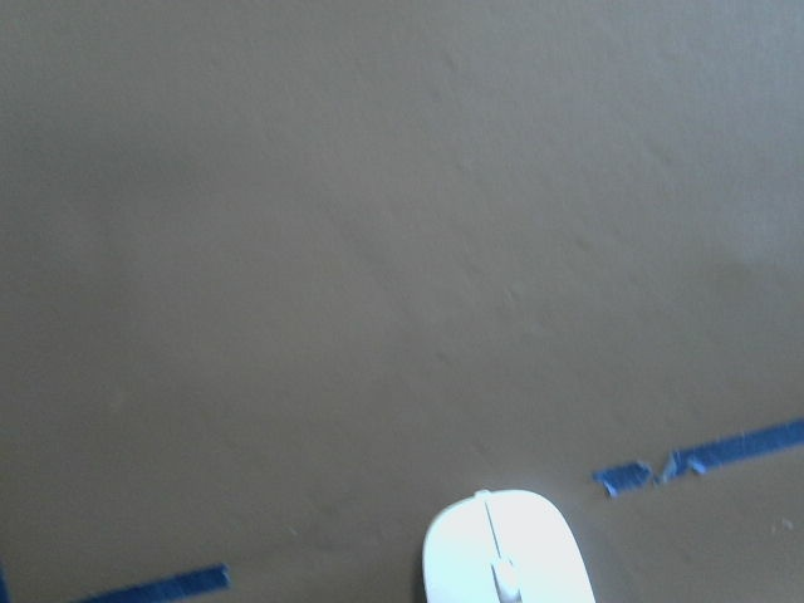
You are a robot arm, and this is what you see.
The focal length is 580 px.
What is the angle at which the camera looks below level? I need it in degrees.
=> 88
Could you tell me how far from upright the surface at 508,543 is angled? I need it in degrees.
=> 70
